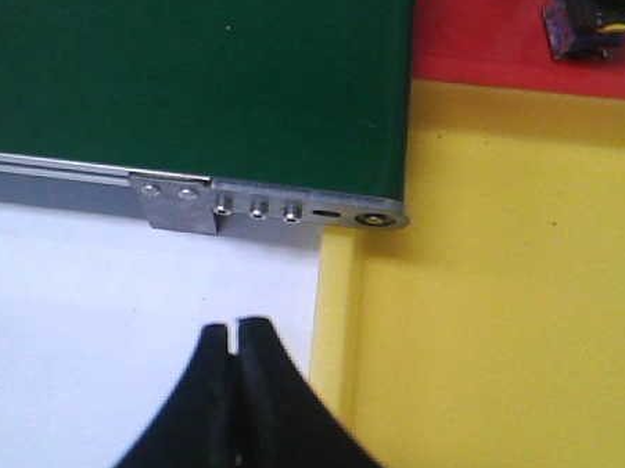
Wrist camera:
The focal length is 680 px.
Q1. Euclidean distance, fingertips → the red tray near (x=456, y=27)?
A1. 30.5 centimetres.

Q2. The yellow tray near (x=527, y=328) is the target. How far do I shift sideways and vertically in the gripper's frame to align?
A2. 13.1 centimetres to the right; 9.9 centimetres down.

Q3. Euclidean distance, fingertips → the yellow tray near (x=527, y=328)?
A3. 23.9 centimetres.

